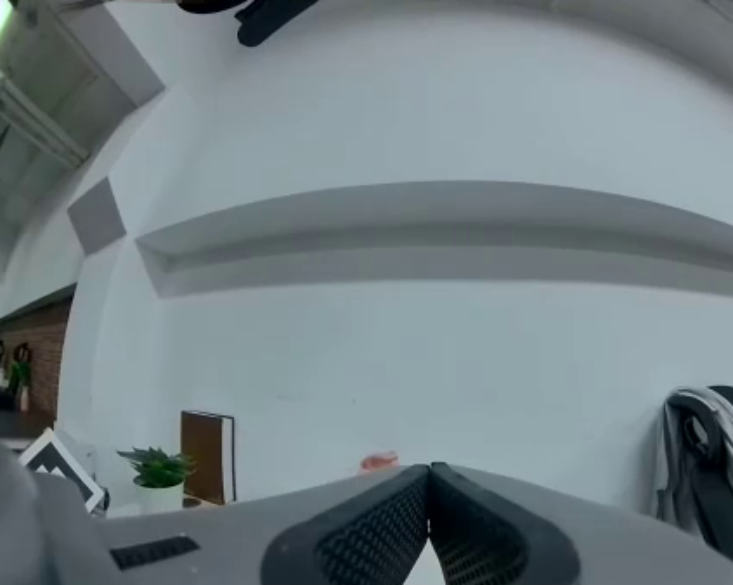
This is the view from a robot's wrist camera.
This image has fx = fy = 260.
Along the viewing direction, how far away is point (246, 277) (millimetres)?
Roughly 755 millimetres.
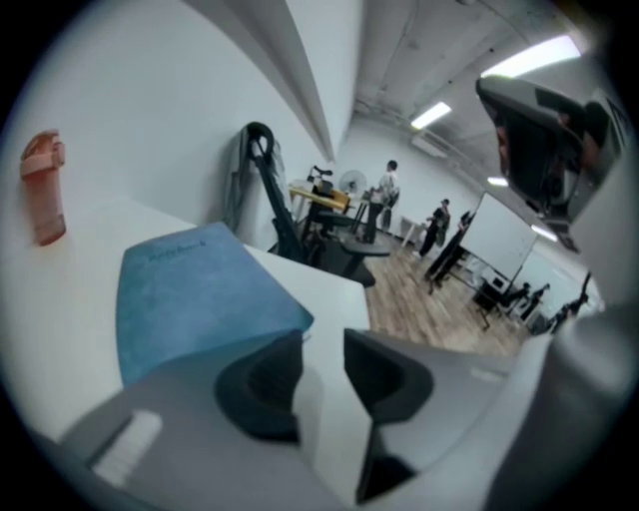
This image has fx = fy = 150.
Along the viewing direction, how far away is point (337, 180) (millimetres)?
Roughly 3950 millimetres.
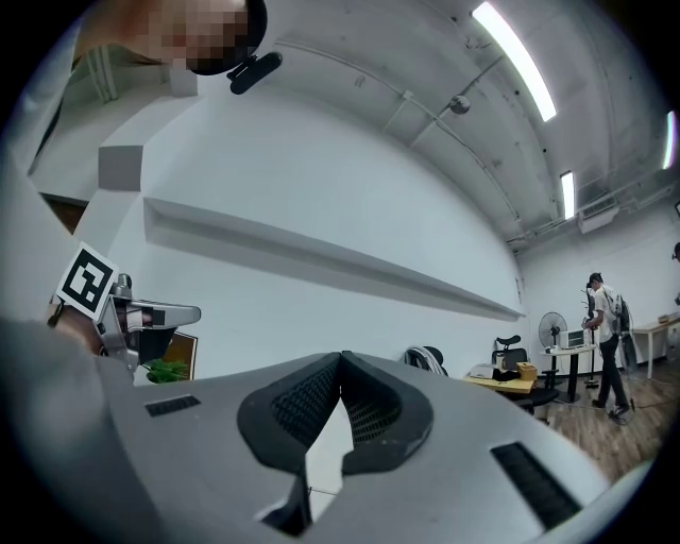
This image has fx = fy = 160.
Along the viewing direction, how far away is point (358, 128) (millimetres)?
Roughly 1145 millimetres.
